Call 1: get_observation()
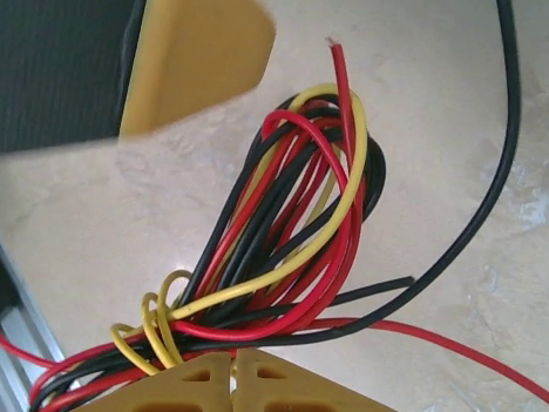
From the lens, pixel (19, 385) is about 348 millimeters away.
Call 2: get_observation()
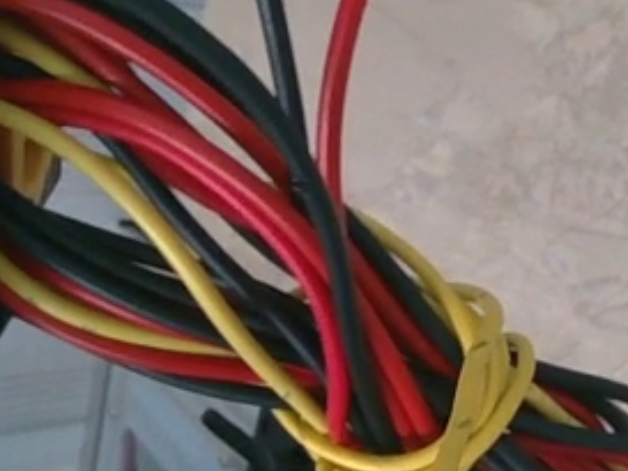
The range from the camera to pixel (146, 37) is 113 millimeters.
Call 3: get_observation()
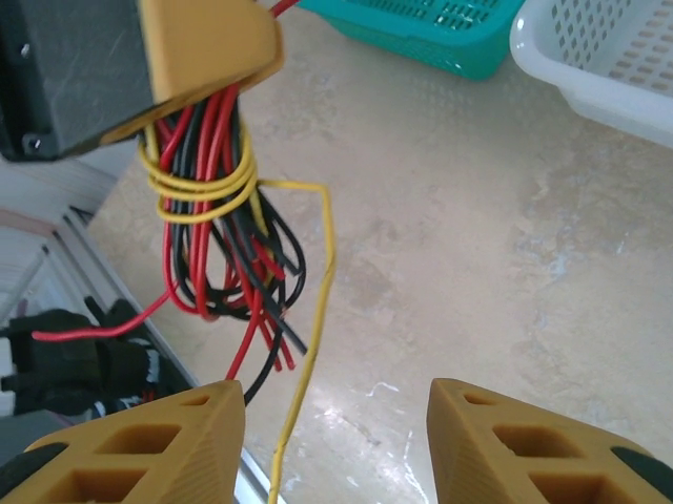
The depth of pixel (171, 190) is 139 millimeters.
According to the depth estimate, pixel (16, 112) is 122 millimeters from the camera.
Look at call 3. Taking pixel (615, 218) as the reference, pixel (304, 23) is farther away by 201 millimeters.
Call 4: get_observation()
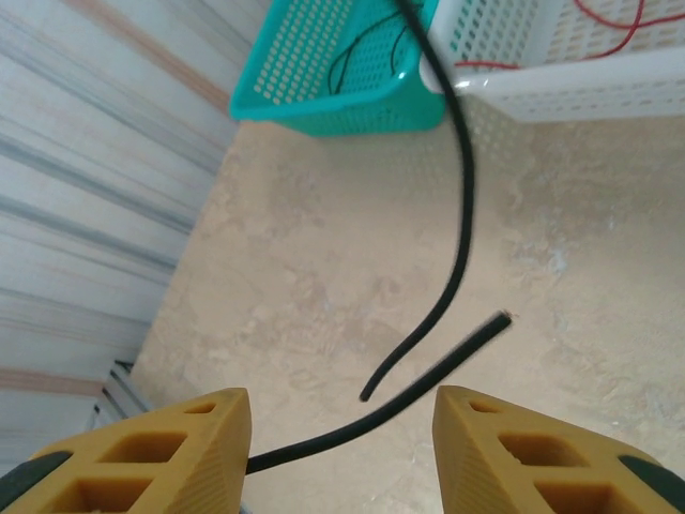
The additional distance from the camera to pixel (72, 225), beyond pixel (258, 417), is 169 millimeters.
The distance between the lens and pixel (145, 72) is 643 millimeters.
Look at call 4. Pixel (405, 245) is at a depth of 399 millimeters.
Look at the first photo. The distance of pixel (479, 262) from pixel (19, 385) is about 344 millimeters.
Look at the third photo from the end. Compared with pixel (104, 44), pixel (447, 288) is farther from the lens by 23 millimeters.
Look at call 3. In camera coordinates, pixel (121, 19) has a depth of 108 millimeters.
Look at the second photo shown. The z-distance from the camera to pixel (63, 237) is 132 millimeters.
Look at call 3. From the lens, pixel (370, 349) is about 371 millimeters away.
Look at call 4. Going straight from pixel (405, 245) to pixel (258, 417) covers 237 millimeters.
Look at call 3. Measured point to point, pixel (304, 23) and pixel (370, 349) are 403 millimeters apart.
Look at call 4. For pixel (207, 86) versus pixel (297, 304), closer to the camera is pixel (297, 304).
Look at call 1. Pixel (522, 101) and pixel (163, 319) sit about 233 millimeters from each other.
